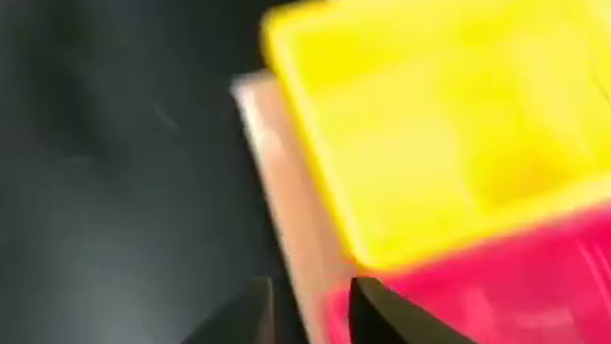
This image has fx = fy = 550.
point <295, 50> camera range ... 25.8cm.
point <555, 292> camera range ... 27.9cm.
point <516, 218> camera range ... 22.0cm.
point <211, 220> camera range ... 32.2cm.
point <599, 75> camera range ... 27.6cm.
